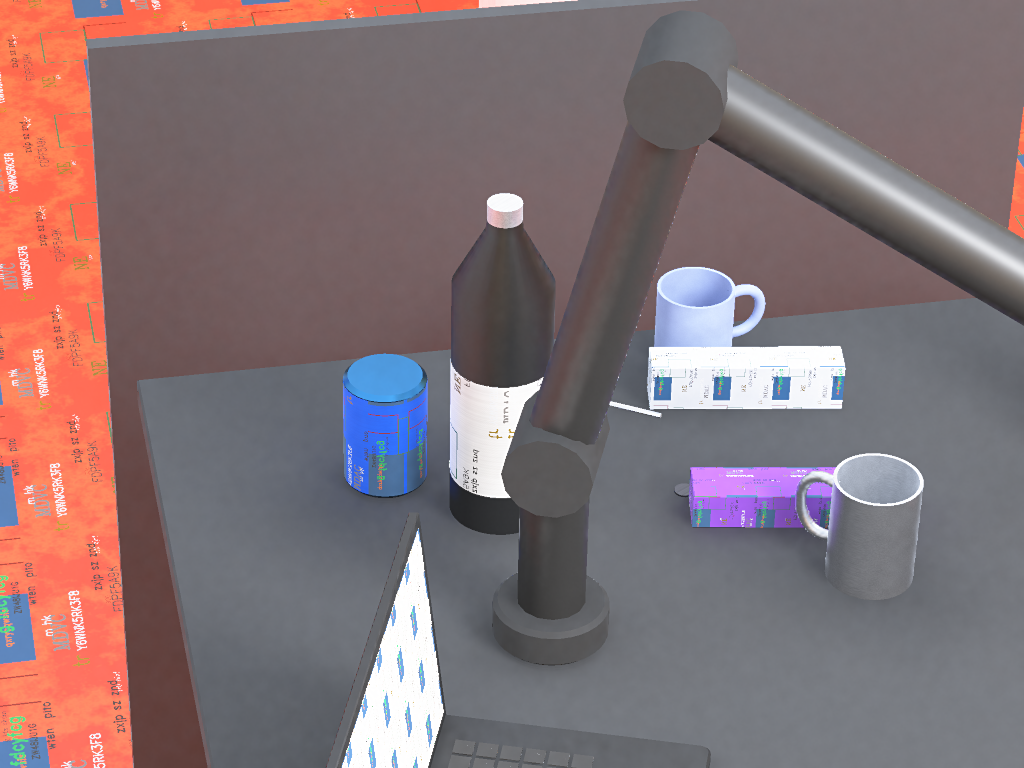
Is distance camera to the box @ (745, 377) smaller than 5 m?
=> yes
how far away is point (36, 367) from the camera in this shot
Tell me briefly.
=> Somewhere near 4.26 m.
which is deeper point (782, 309) or the bottle @ (495, 361)
Answer in a sentence.
=> That's point (782, 309).
